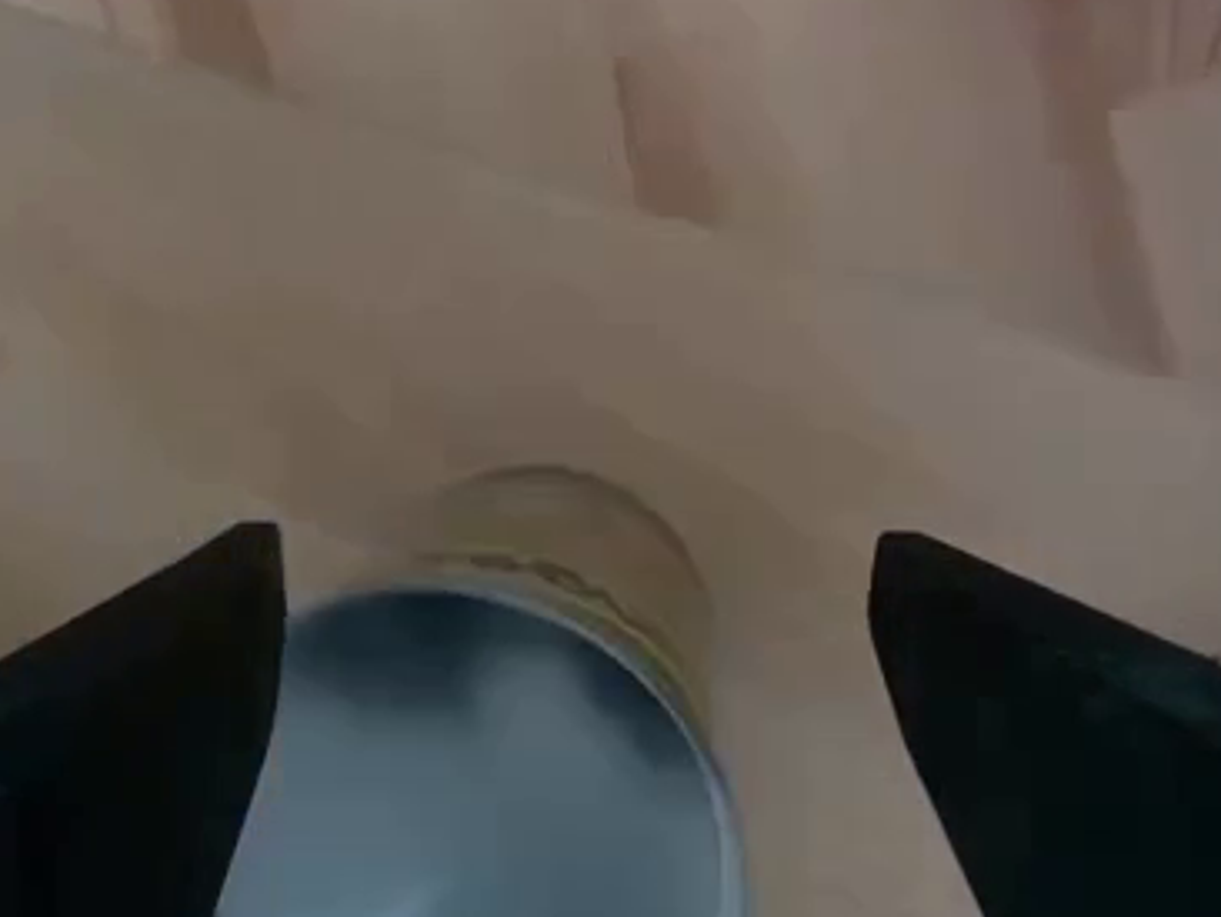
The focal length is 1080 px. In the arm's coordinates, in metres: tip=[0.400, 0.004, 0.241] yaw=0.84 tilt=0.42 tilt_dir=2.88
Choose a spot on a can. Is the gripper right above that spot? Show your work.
Can: at (482, 795)
Going straight down, the gripper lands at: (661, 510)
Error right in the picture ~ -0.013 m
Error up in the picture ~ -0.023 m
Picture right, in the arm's axes = (cos(yaw), sin(yaw)) = (cos(0.84), sin(0.84)) = (0.667, 0.745)
Picture up, in the arm's axes = (-sin(yaw), cos(yaw)) = (-0.745, 0.667)
Move = error right * picture right + error up * picture up = -0.013 * (0.667, 0.745) + (-0.023) * (-0.745, 0.667) = (0.008, -0.025) m
Target = tip + move = (0.400, 0.004) + (0.008, -0.025) = (0.408, -0.021) m
Distance to move = sqrt(0.008**2 + (-0.025)**2) = 0.026 m
Lined up (within 0.02 m)? 0.026 >= 0.02, so no
